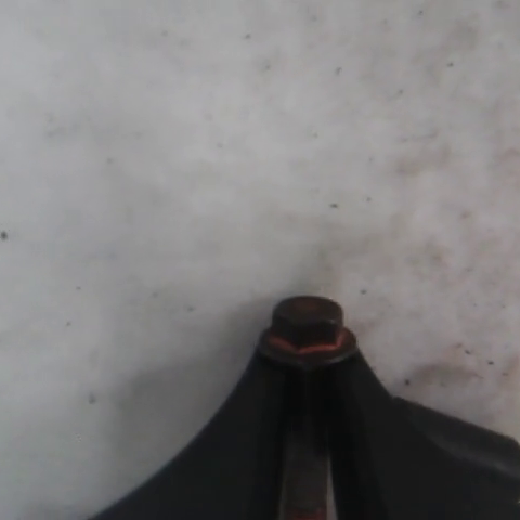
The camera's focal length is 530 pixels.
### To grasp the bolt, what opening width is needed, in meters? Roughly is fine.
A grasp on the bolt requires a jaw opening of about 0.02 m.

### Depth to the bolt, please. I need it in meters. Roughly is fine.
The bolt sits 0.11 m from the camera.

